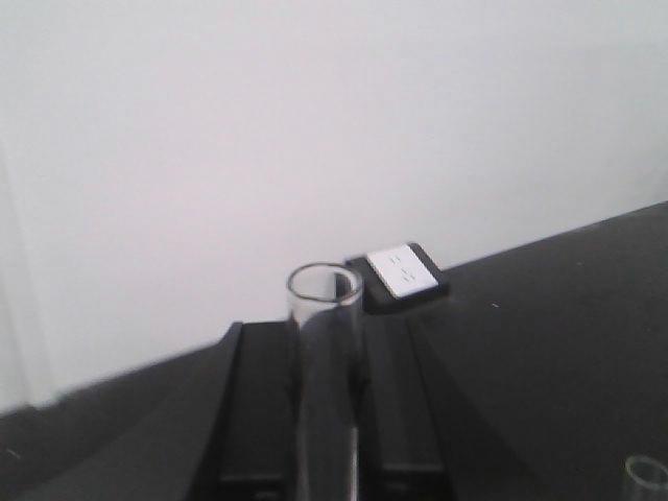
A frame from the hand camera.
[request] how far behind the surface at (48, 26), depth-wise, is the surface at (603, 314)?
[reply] about 8.7 in
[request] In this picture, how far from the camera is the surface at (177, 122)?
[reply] about 24.6 in
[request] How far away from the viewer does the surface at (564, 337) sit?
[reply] about 27.2 in
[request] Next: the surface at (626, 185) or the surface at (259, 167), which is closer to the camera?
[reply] the surface at (259, 167)
